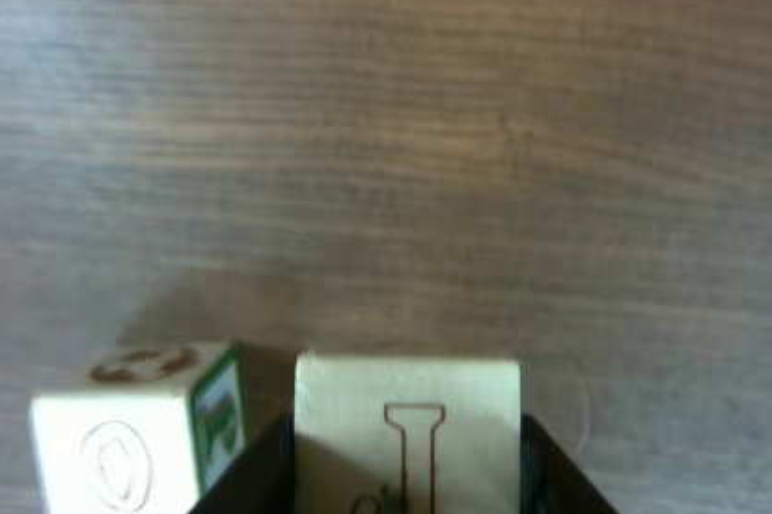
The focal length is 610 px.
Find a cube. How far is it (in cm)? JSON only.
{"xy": [138, 427], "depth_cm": 11.0}
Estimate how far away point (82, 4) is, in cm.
12.8
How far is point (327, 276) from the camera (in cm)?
13.5
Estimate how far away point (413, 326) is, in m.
0.136
